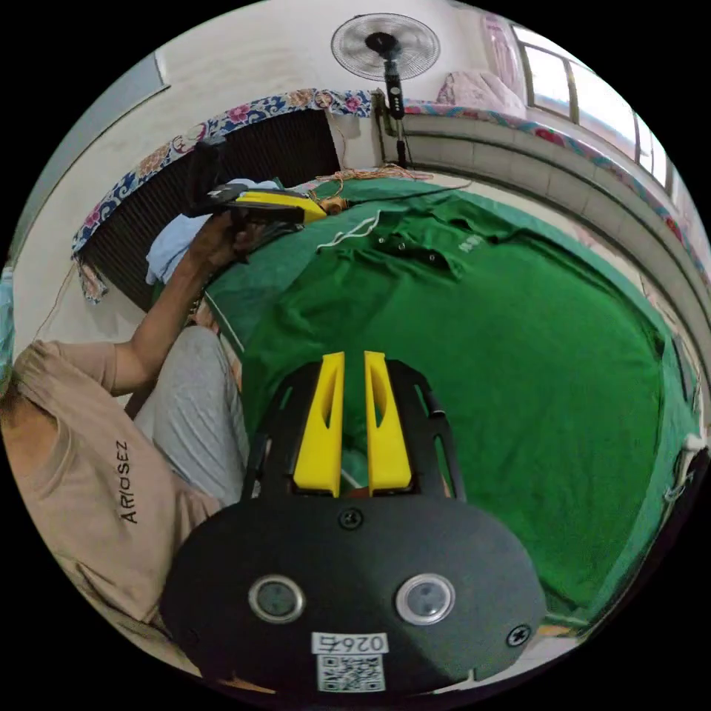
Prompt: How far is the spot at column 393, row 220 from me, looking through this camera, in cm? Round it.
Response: 44 centimetres

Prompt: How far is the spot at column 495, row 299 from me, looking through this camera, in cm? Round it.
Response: 29 centimetres

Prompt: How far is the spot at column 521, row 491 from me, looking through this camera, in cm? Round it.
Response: 16 centimetres

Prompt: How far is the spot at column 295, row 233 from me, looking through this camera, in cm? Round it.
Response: 54 centimetres

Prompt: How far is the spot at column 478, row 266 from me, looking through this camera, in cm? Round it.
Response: 34 centimetres

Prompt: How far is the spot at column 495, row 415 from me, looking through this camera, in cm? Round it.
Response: 22 centimetres

